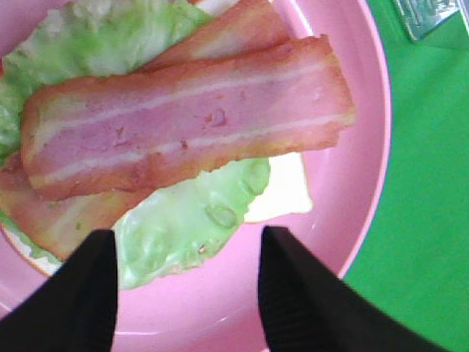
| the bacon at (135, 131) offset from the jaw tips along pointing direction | 7 centimeters |
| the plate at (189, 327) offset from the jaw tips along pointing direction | 8 centimeters |
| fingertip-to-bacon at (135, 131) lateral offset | 2 centimeters to the left |
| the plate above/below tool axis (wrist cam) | 9 centimeters down |
